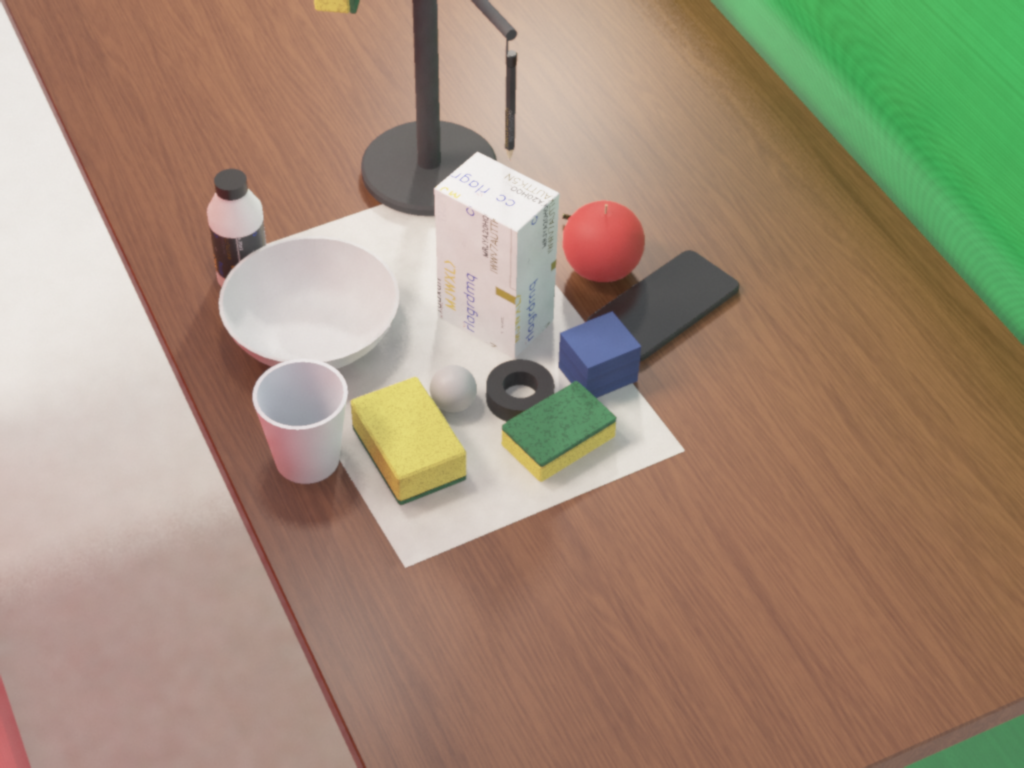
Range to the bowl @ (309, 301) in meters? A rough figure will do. Roughly 1.7 m
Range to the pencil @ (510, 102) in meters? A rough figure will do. Roughly 1.6 m
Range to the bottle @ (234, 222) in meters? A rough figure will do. Roughly 1.6 m
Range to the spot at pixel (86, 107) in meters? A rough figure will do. Roughly 1.9 m
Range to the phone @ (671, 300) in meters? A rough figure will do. Roughly 1.7 m
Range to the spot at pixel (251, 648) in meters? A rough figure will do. Roughly 2.5 m
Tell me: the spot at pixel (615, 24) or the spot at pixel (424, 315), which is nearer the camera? The spot at pixel (424, 315)
